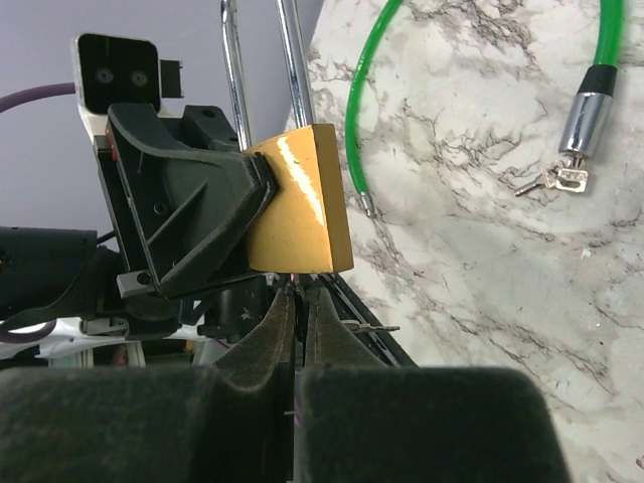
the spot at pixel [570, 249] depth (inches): 11
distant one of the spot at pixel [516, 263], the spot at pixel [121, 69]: spot at pixel [516, 263]
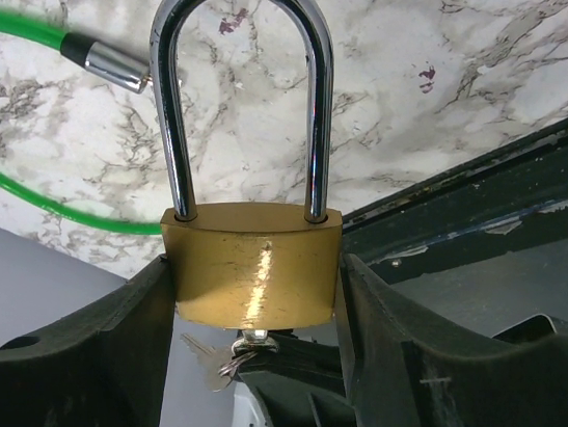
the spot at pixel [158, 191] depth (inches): 17
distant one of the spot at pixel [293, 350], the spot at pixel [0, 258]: spot at pixel [0, 258]
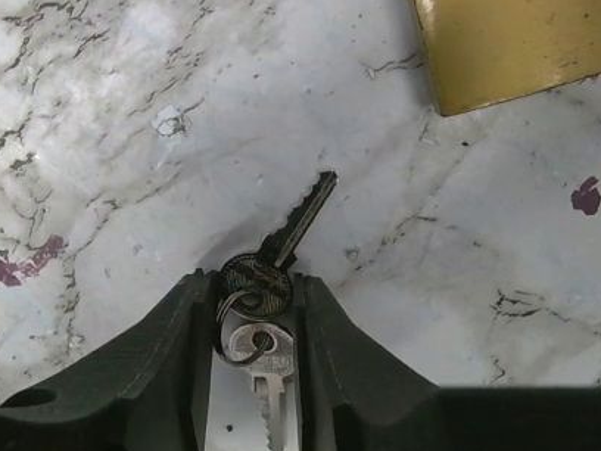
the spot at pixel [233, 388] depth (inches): 6
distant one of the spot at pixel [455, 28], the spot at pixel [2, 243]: spot at pixel [2, 243]
